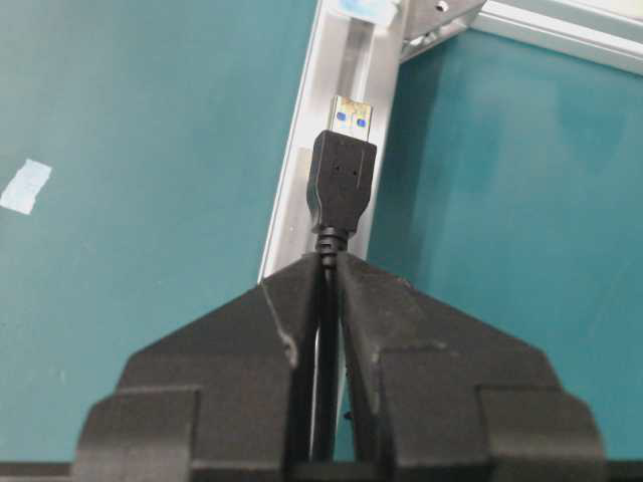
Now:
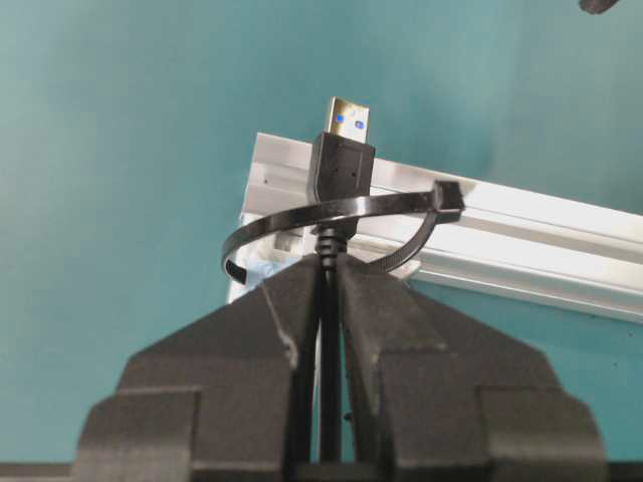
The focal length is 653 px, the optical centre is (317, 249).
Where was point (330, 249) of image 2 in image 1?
moved
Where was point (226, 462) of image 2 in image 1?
on the gripper
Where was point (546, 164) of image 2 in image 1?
out of view
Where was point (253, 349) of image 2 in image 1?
on the gripper
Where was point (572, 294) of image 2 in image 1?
[618, 38]
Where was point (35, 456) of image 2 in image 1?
[152, 140]
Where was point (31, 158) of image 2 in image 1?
out of view
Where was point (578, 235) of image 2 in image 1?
out of view
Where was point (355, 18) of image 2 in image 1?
out of view
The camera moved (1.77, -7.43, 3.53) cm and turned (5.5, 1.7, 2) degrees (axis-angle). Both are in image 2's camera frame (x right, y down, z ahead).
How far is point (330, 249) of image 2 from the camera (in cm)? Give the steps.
Same point in image 1: it moved, so can't triangulate
Estimated depth ≈ 14.6 cm
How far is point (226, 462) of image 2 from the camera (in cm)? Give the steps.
Same point in image 1: it moves with the camera, so can't triangulate
Estimated depth ≈ 7.8 cm
